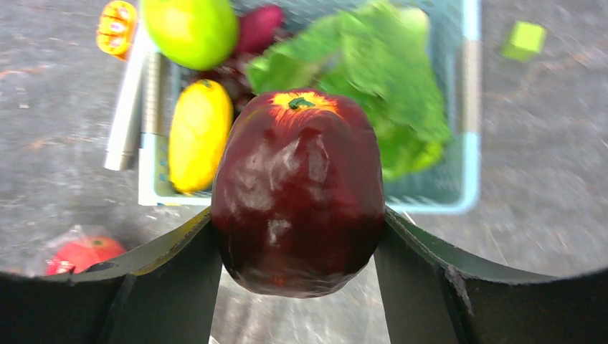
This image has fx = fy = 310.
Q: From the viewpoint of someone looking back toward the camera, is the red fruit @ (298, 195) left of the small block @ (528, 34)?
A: no
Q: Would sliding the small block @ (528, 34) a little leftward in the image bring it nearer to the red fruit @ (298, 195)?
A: yes
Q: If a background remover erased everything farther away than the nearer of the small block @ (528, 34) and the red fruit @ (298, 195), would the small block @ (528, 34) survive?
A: no
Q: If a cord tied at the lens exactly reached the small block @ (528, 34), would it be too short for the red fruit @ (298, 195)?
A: no
